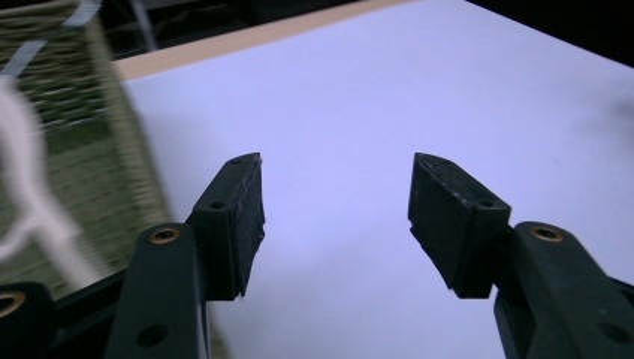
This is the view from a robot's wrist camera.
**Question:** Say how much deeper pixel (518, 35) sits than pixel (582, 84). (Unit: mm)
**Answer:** It's 94 mm deeper.

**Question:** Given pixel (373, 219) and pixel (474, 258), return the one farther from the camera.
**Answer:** Pixel (373, 219), I'd say.

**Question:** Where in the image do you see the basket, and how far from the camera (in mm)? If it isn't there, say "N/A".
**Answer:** (66, 150), 307 mm

